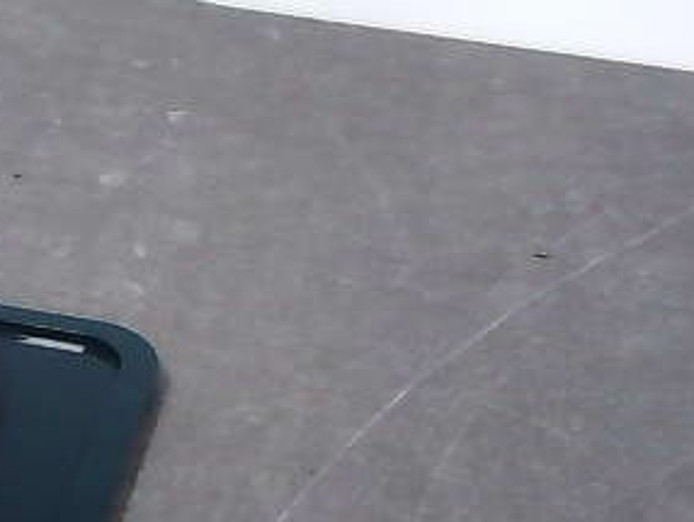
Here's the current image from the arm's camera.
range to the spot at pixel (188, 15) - 67 cm.
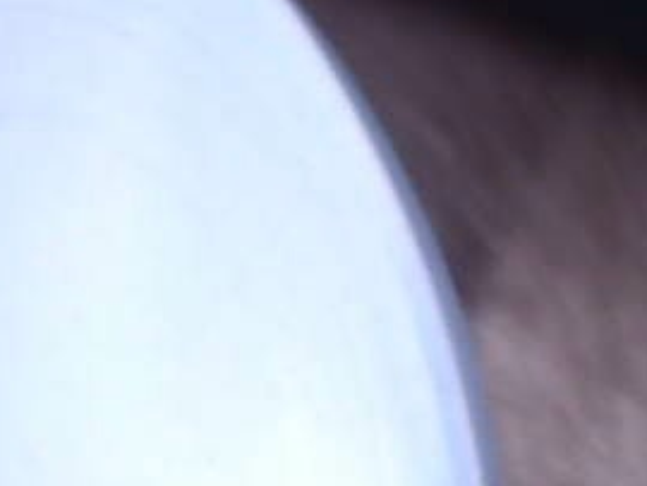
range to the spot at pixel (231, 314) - 16 cm.
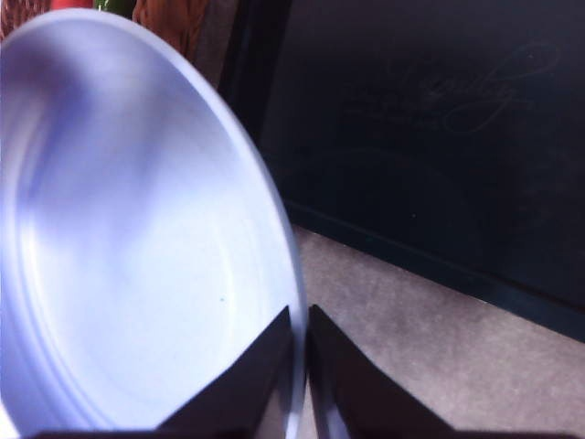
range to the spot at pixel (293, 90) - 24 cm.
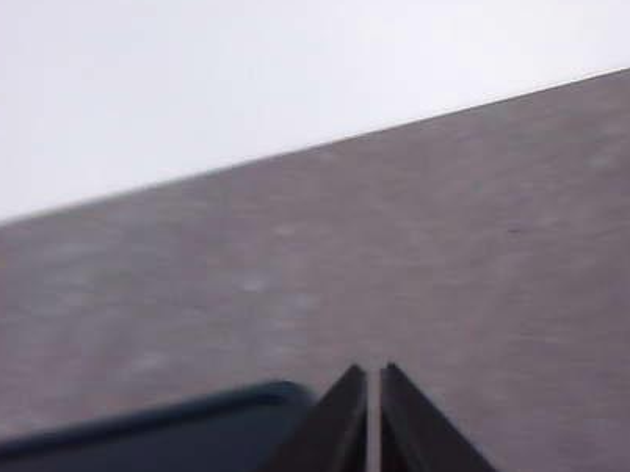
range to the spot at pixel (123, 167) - 74 cm.
